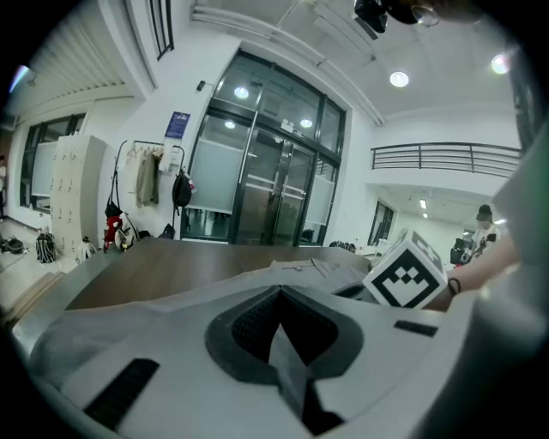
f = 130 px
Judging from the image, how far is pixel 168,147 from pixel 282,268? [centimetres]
203.1 centimetres.
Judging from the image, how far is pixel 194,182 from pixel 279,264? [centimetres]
230.1 centimetres.
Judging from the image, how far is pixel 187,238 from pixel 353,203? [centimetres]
423.1 centimetres.
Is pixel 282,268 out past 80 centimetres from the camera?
No.
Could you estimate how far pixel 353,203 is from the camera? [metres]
3.490 metres.
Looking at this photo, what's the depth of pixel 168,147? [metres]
1.278 metres.
